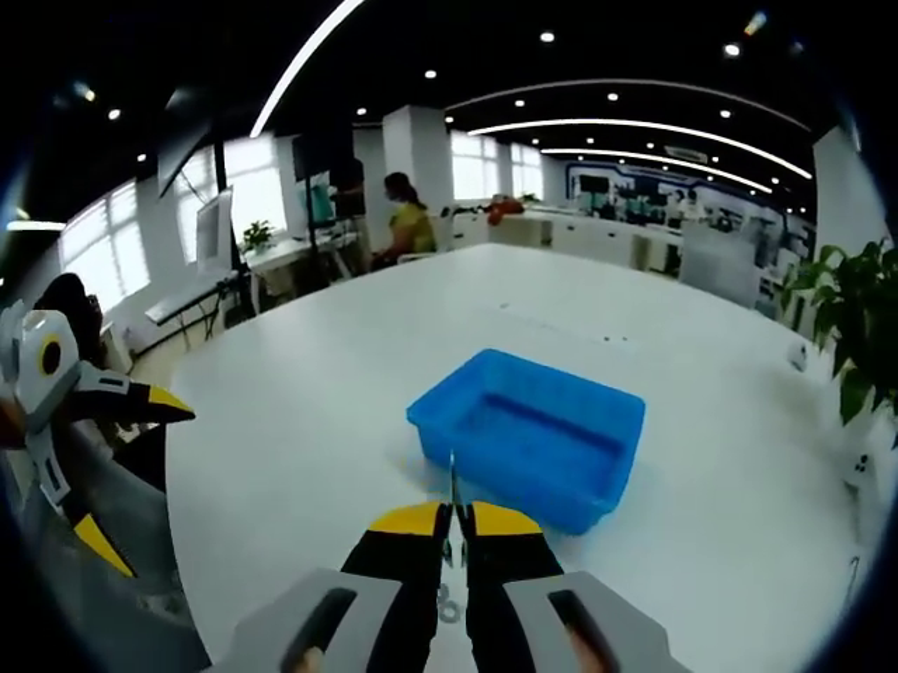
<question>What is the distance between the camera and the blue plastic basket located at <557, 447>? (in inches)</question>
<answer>9.6</answer>
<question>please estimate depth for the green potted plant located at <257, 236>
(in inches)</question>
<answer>92.1</answer>
